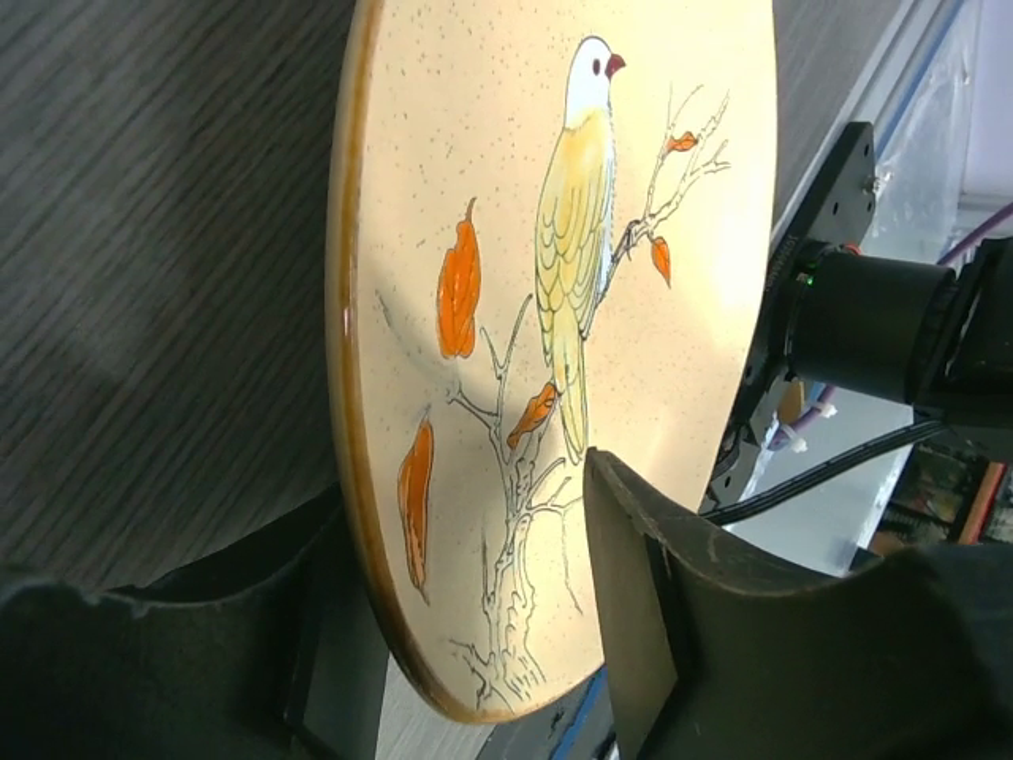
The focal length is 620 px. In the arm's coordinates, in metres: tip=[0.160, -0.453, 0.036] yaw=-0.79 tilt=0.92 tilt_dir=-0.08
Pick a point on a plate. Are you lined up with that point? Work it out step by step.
Plate: pixel (554, 165)
Where the gripper would land, going straight down: (494, 459)
Error right in the picture ~ 0.015 m
Error up in the picture ~ 0.067 m
Picture right, in the arm's axes = (cos(yaw), sin(yaw)) = (cos(-0.79), sin(-0.79)) = (0.704, -0.710)
Picture up, in the arm's axes = (-sin(yaw), cos(yaw)) = (0.710, 0.704)
Move = error right * picture right + error up * picture up = 0.015 * (0.704, -0.710) + 0.067 * (0.710, 0.704) = (0.058, 0.037) m
New position = tip + move = (0.160, -0.453) + (0.058, 0.037) = (0.218, -0.416) m
Length of the move = sqrt(0.058**2 + 0.037**2) = 0.069 m
Lined up (within 0.02 m)? 0.069 >= 0.02, so no
